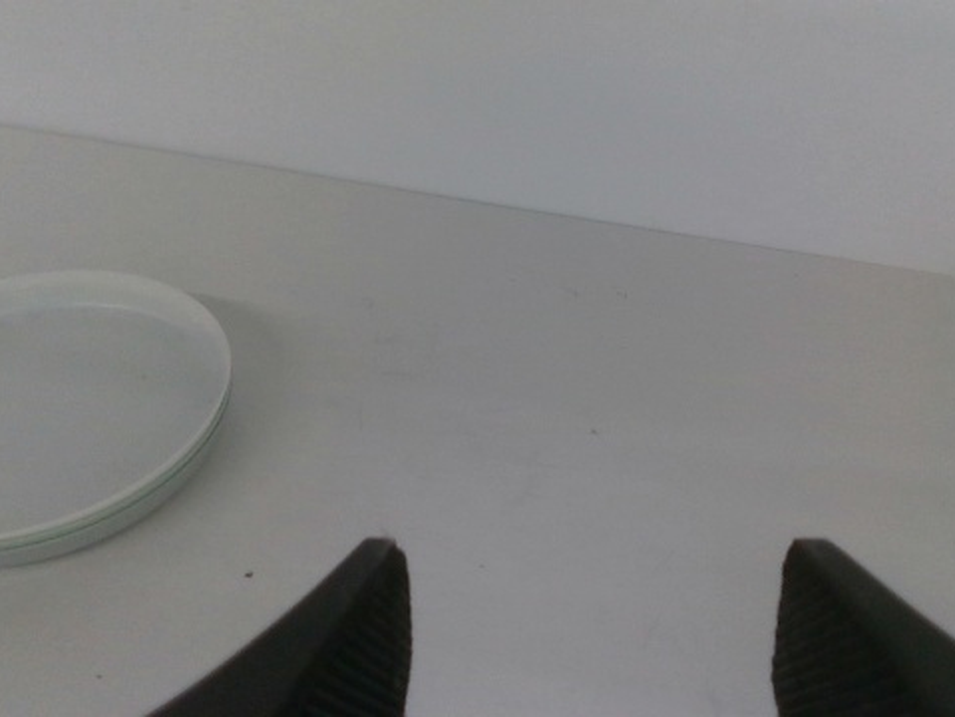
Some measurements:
I need to move sideways to line up with the white bowl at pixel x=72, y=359, and the move is 0.257 meters to the left.
The gripper's remaining advance to be level with the white bowl is 0.338 meters.
